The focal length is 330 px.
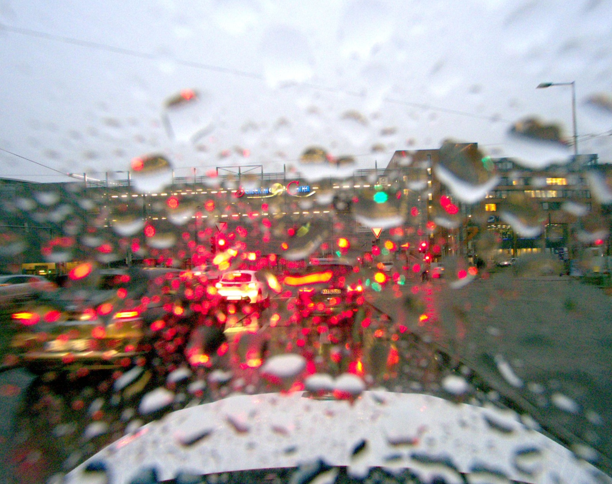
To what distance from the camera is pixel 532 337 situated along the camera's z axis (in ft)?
18.9

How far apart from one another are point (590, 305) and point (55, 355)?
11.6m

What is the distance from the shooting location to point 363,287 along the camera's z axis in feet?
27.2

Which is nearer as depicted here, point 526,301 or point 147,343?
point 147,343

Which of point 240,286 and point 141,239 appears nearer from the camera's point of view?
point 240,286

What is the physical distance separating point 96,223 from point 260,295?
273 feet

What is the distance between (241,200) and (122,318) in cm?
1712

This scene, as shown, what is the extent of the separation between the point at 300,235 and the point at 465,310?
67855 millimetres

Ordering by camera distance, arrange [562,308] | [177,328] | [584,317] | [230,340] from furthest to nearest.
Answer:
[230,340] > [562,308] > [584,317] > [177,328]

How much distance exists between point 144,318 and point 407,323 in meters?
6.13

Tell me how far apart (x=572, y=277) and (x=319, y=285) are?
15474 millimetres

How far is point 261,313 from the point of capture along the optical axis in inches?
485

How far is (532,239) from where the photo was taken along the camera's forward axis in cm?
3876

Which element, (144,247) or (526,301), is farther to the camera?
(144,247)

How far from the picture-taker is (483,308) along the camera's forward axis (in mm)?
9271

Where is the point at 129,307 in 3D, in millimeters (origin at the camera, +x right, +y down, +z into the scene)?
(-2374, 883, 4533)

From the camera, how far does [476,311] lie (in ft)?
29.7

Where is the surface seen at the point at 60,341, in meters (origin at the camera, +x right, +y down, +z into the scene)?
(-3.19, 1.29, 4.41)

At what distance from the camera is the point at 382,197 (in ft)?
69.9

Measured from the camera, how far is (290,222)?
7717cm

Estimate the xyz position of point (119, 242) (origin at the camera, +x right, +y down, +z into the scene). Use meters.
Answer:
(-43.58, 0.37, 80.34)

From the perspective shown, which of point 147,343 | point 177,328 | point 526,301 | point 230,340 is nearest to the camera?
point 147,343

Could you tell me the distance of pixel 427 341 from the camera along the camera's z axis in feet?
20.5
